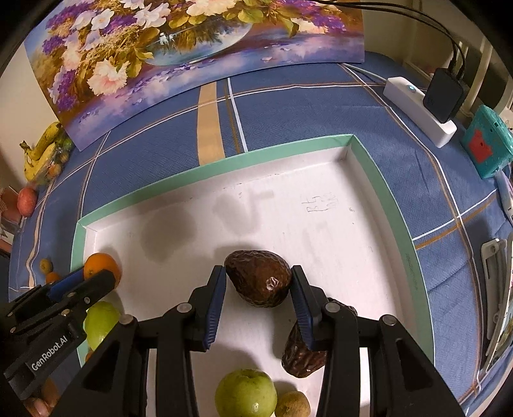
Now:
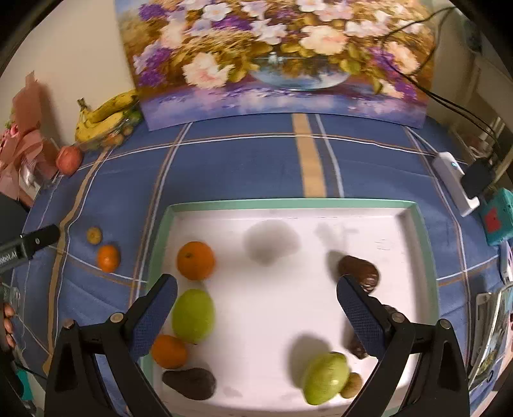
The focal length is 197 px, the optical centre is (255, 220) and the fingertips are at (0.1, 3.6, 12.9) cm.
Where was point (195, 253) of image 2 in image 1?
[92, 265]
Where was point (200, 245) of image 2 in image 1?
[99, 256]
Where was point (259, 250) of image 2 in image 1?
[155, 248]
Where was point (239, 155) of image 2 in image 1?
[141, 148]
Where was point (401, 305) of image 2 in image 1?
[363, 289]
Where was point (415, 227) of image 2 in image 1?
[364, 171]
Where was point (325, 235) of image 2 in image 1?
[227, 210]
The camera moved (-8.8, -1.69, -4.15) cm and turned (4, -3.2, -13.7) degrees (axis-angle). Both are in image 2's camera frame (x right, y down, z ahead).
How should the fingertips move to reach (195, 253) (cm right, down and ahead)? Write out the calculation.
Same point in image 1: (92, 265)
Lens distortion: too large to triangulate
Estimated depth ≈ 17.5 cm
Right of the camera ≈ -5.5 cm
Down from the camera ≈ 3.1 cm
From the fingertips = (right, down, depth) − fingertips = (-5.5, 3.1, 17.5) − (0.1, 3.6, 12.9) = (-5.6, -0.5, 4.6) cm
Between the fingers? no
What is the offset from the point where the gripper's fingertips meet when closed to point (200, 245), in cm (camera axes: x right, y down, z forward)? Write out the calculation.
Same point in image 1: (99, 256)
Lens distortion: too large to triangulate
Estimated depth ≈ 18.2 cm
Right of the camera = (x − centre x) × depth ÷ focal length = (200 − 255) × 18.2 ÷ 197 = -5.1 cm
Down from the camera = (y − centre y) × depth ÷ focal length = (245 − 220) × 18.2 ÷ 197 = 2.3 cm
From the fingertips = (right, down, depth) − fingertips = (-5.1, 2.3, 18.2) − (0.1, 3.6, 12.9) = (-5.2, -1.3, 5.3) cm
Between the fingers? no
